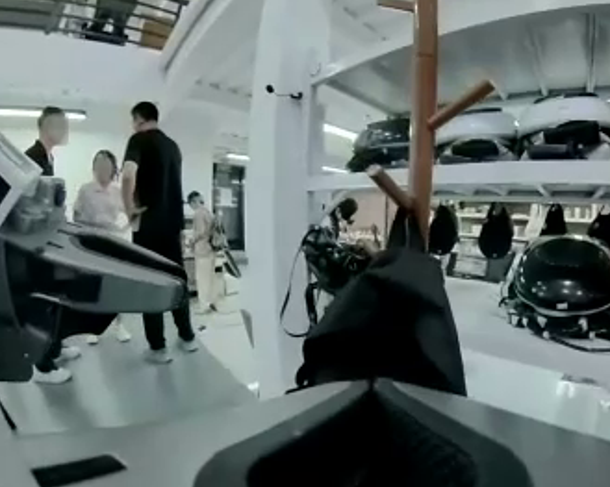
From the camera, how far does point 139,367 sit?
74.72 inches

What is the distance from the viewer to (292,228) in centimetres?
112.5

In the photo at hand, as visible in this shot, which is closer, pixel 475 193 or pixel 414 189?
pixel 414 189

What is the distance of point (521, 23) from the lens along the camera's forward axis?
0.47 m

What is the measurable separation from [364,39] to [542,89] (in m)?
1.84

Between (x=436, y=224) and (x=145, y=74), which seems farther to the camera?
(x=145, y=74)

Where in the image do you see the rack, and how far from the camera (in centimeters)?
[423, 15], 28.8 centimeters

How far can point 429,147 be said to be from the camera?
0.32m

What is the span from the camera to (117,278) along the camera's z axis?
17.4 cm

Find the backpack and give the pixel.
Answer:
(382, 315)

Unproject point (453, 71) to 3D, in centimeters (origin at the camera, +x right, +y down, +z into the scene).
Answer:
(50.6, -64.2, 82.7)

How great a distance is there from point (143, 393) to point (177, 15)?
12.660ft

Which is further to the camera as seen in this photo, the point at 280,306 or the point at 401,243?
the point at 280,306

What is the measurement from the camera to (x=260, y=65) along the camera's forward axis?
1.17 m

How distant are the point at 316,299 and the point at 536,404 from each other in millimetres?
979

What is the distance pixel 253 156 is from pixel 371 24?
1.85m

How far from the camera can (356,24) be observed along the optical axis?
1.99 metres

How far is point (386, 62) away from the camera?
0.83 meters

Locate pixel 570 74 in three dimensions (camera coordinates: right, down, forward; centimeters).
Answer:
(91.3, -64.0, 63.0)
